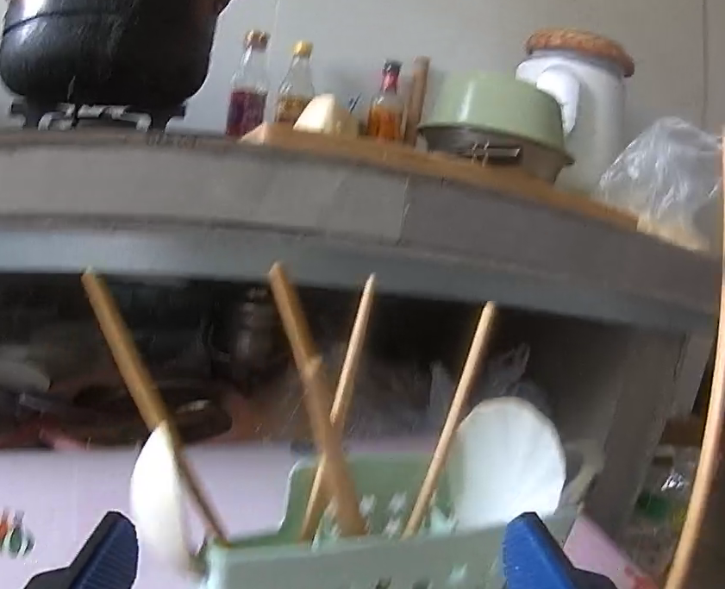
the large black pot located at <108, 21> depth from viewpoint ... 445 millimeters
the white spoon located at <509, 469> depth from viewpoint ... 244 millimeters
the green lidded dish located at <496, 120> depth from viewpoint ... 629 millimeters
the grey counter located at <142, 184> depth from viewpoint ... 369 millimeters
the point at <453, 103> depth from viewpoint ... 668 millimeters
